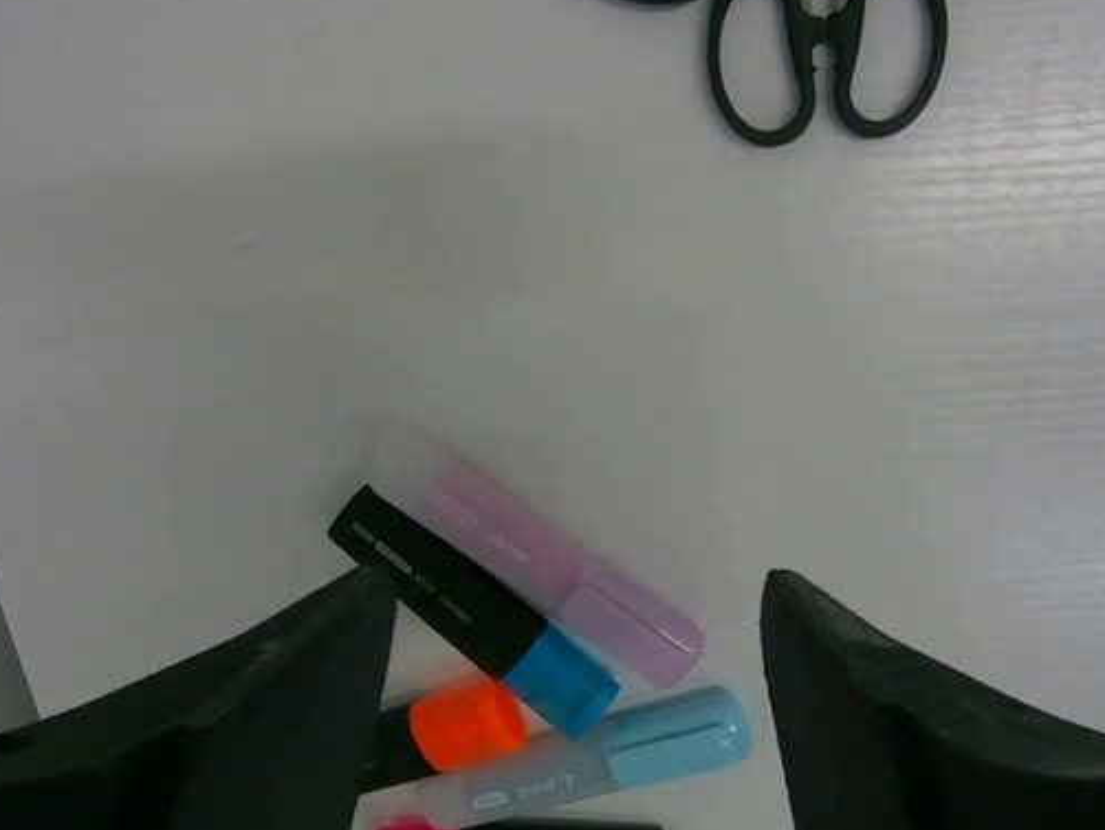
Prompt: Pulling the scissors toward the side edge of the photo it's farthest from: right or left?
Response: left

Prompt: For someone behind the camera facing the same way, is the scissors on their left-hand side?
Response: no

